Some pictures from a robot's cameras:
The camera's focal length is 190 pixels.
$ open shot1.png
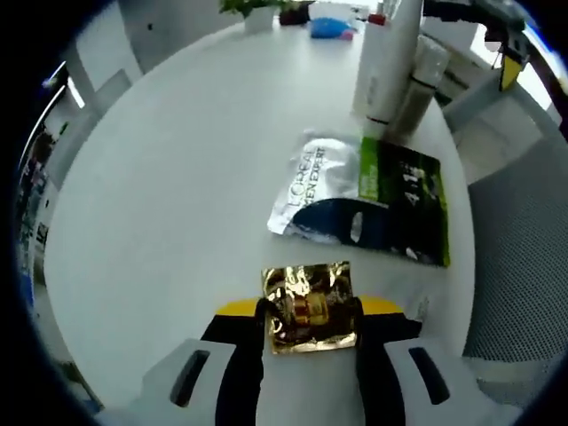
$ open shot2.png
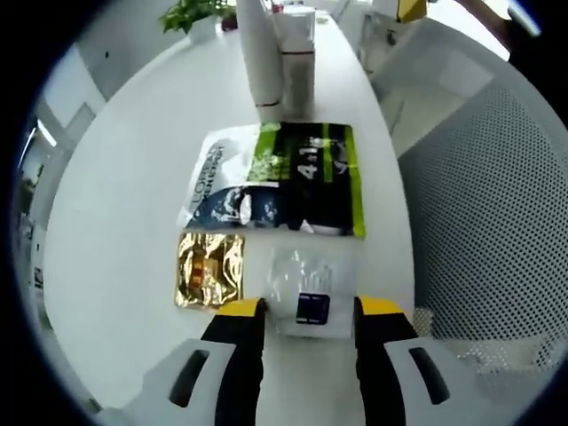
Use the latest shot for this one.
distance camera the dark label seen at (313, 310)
11.9 centimetres
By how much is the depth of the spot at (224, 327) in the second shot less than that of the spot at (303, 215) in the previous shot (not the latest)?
7.2 centimetres
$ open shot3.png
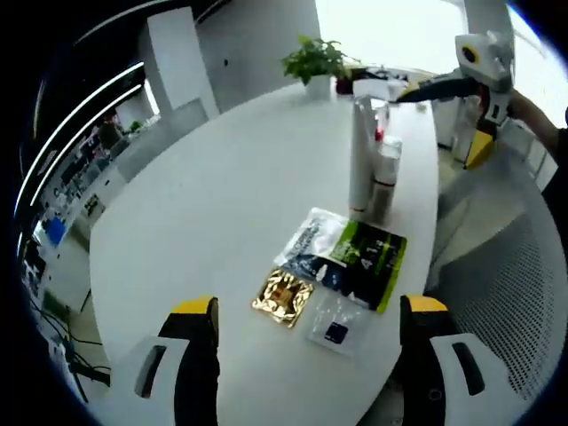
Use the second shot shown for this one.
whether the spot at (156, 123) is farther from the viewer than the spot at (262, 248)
yes
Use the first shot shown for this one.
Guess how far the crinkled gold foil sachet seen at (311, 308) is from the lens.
12.0 centimetres
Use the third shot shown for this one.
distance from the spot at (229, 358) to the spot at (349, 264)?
20.2 centimetres
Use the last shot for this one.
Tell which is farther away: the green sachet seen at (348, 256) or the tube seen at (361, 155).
the green sachet
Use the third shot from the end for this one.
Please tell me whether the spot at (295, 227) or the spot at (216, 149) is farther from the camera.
the spot at (216, 149)
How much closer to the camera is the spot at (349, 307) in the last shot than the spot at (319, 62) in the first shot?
6.3 centimetres
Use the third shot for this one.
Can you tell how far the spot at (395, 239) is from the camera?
25.0 centimetres
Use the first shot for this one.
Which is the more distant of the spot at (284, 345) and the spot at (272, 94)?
the spot at (272, 94)
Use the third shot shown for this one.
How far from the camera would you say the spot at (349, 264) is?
23.8 centimetres
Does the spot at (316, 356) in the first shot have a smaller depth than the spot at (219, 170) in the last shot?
yes
